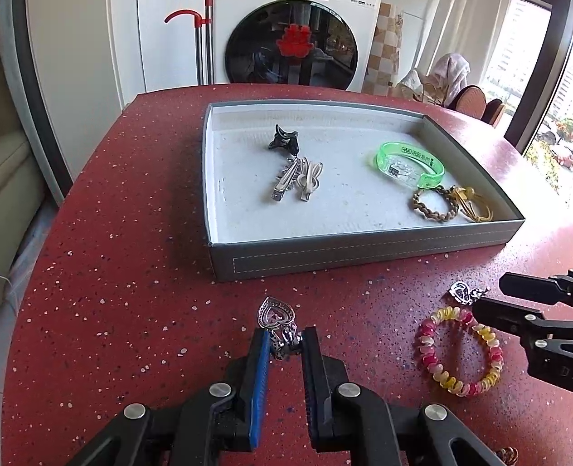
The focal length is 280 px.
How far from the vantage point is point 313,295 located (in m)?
0.17

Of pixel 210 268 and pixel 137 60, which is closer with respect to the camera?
pixel 210 268

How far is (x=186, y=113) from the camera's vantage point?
0.35 meters

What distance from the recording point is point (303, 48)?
86.3cm

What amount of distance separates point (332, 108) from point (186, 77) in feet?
2.81

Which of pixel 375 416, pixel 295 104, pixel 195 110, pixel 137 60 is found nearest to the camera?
pixel 375 416

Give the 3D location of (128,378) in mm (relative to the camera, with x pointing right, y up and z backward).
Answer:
(-92, -81, -126)

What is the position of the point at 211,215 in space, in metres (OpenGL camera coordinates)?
(-0.050, 0.012, -0.183)

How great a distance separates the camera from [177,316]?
0.512 ft

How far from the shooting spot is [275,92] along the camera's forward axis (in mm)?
418

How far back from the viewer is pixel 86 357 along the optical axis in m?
0.13

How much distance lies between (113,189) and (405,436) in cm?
28.7

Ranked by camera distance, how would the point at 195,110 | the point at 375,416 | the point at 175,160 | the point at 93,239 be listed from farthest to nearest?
the point at 195,110 → the point at 175,160 → the point at 93,239 → the point at 375,416

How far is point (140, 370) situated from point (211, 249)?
0.08 m

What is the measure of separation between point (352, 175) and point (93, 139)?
2.705ft

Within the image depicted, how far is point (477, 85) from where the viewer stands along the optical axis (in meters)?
0.79

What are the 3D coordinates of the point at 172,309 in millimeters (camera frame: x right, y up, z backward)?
(-71, -46, -159)

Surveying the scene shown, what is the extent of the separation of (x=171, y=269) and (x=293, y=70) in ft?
3.28

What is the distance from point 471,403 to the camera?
0.12m

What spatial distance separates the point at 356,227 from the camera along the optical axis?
0.21m

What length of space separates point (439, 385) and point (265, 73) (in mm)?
1073

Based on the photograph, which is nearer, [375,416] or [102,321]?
[375,416]

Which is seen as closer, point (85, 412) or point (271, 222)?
point (85, 412)
